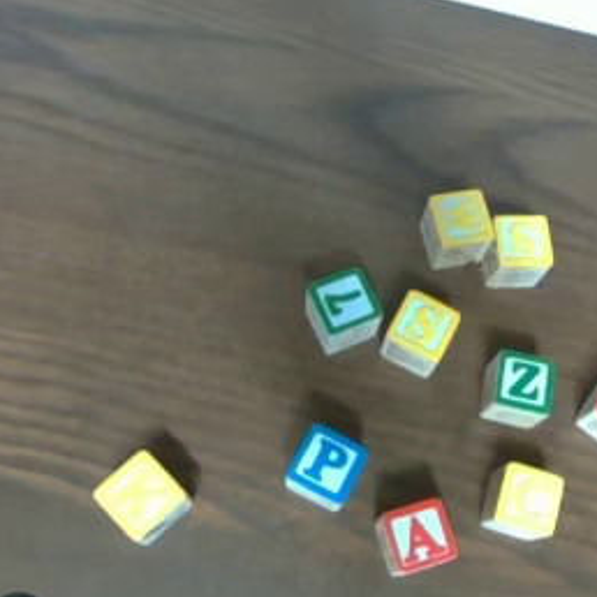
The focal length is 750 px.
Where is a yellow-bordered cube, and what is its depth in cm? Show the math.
Pixel: (521, 503)
Opposite edges: (489, 493), (559, 510)
Size in the image = sqrt((559 - 489)^2 + (510 - 493)^2) = 72 px
Physical size: about 3.4 cm
Distance from the camera = focal length * physical size / size in the image = 750 * 3.4 / 72 = 35.4 cm
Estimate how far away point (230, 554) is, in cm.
36.5
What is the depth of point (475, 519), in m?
0.39
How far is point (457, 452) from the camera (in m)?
0.40
